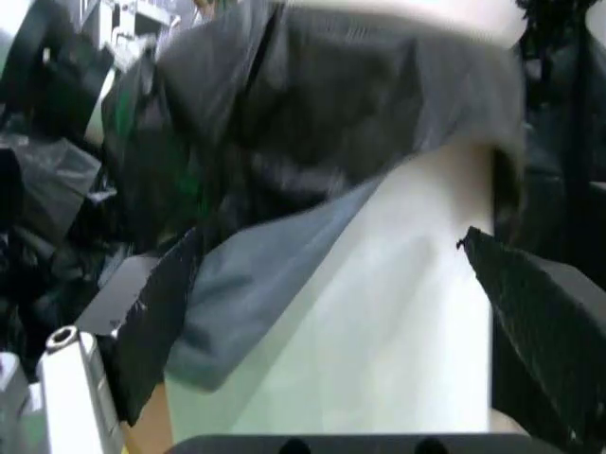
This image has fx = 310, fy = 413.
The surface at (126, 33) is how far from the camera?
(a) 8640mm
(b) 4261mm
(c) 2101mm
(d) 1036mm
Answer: (d)
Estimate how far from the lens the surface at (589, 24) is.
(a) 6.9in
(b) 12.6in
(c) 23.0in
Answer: (b)
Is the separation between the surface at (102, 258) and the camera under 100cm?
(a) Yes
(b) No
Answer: (a)
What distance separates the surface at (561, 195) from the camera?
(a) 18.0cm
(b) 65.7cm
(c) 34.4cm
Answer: (c)
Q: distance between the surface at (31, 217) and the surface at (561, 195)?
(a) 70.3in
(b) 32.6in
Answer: (b)
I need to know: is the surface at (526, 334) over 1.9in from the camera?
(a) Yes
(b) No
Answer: (a)
